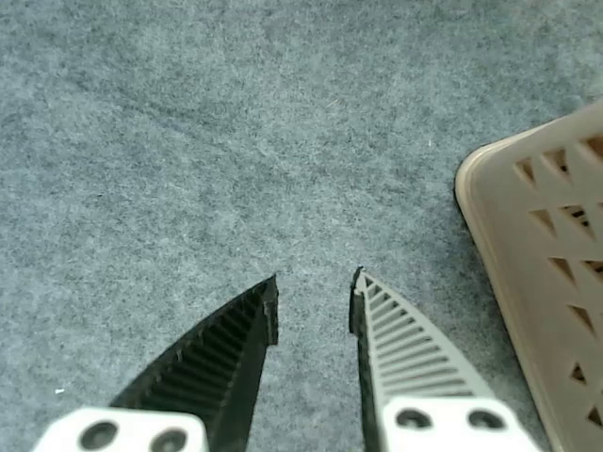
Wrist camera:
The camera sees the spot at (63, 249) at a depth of 17 cm.
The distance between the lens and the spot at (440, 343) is 9 cm.
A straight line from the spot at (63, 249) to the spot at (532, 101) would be 20 cm long.
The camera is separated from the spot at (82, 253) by 17 cm.
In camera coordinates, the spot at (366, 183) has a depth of 18 cm.
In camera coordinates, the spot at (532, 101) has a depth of 18 cm.
